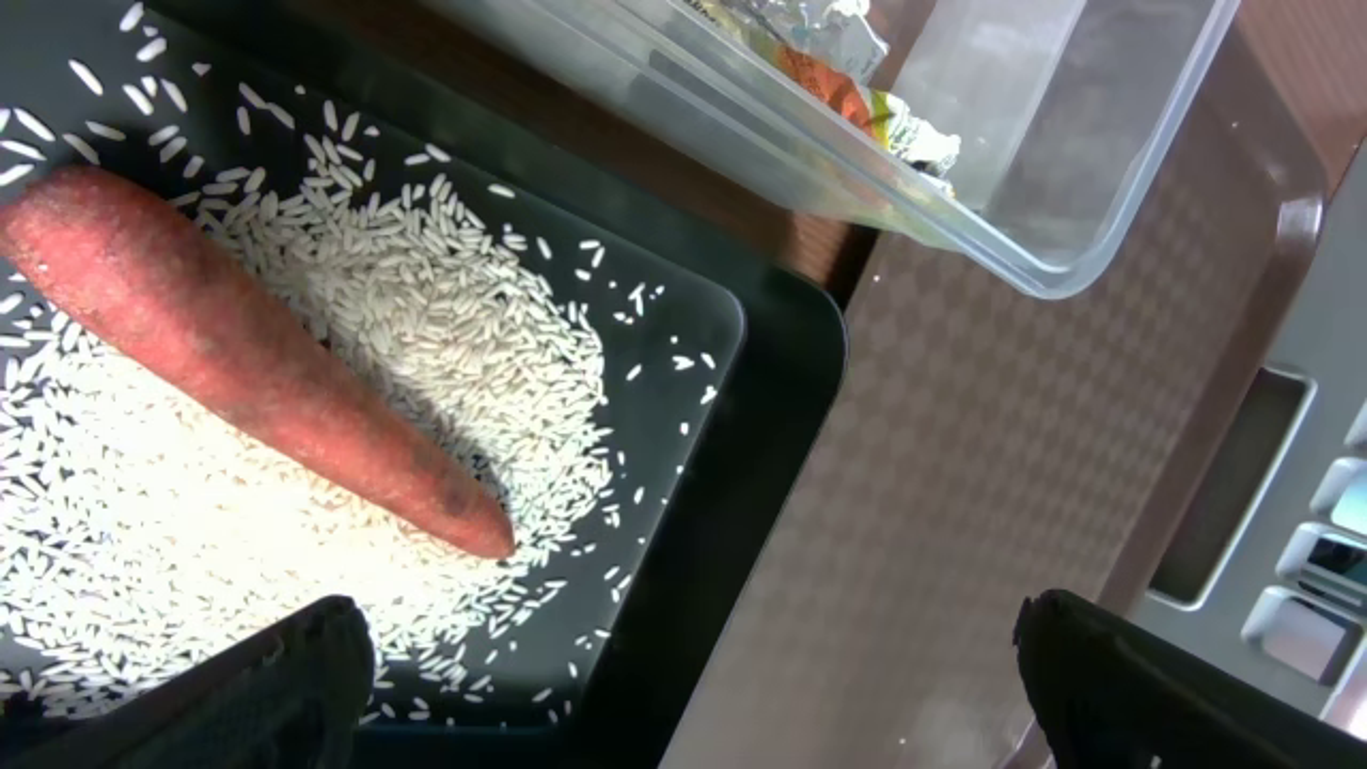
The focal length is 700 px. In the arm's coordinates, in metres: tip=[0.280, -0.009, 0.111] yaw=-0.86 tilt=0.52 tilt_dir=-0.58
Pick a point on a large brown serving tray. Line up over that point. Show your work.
Large brown serving tray: pixel (1004, 471)
Where the gripper would land: (481, 391)
Gap right in the picture ~ 0.234 m
Gap up in the picture ~ -0.075 m
Picture right, in the arm's axes = (cos(yaw), sin(yaw)) = (cos(-0.86), sin(-0.86)) = (0.652, -0.758)
Picture up, in the arm's axes = (-sin(yaw), cos(yaw)) = (0.758, 0.652)
Move = gap right * picture right + gap up * picture up = 0.234 * (0.652, -0.758) + (-0.075) * (0.758, 0.652) = (0.096, -0.226) m
Goal = tip + move = (0.280, -0.009) + (0.096, -0.226) = (0.376, -0.235) m
Length of the move = sqrt(0.096**2 + (-0.226)**2) = 0.246 m
Lined up before moving (within 0.02 m)? 0.246 >= 0.02, so no
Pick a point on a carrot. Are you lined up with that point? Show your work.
Carrot: pixel (259, 364)
Where the gripper would land: (481, 391)
Gap right in the picture ~ -0.050 m
Gap up in the picture ~ 0.022 m
Picture right, in the arm's axes = (cos(yaw), sin(yaw)) = (cos(-0.86), sin(-0.86)) = (0.652, -0.758)
Picture up, in the arm's axes = (-sin(yaw), cos(yaw)) = (0.758, 0.652)
Move = gap right * picture right + gap up * picture up = -0.050 * (0.652, -0.758) + 0.022 * (0.758, 0.652) = (-0.016, 0.052) m
Goal = tip + move = (0.280, -0.009) + (-0.016, 0.052) = (0.264, 0.043) m
Length of the move = sqrt((-0.016)**2 + 0.052**2) = 0.054 m
Lined up (within 0.02 m)? 0.054 >= 0.02, so no
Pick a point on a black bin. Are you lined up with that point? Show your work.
Black bin: pixel (770, 406)
Where the gripper would land: (481, 391)
Gap right in the picture ~ 0.086 m
Gap up in the picture ~ -0.013 m
Picture right, in the arm's axes = (cos(yaw), sin(yaw)) = (cos(-0.86), sin(-0.86)) = (0.652, -0.758)
Picture up, in the arm's axes = (-sin(yaw), cos(yaw)) = (0.758, 0.652)
Move = gap right * picture right + gap up * picture up = 0.086 * (0.652, -0.758) + (-0.013) * (0.758, 0.652) = (0.046, -0.074) m
Goal = tip + move = (0.280, -0.009) + (0.046, -0.074) = (0.326, -0.083) m
Length of the move = sqrt(0.046**2 + (-0.074)**2) = 0.087 m
Lined up (within 0.02 m)? 0.087 >= 0.02, so no
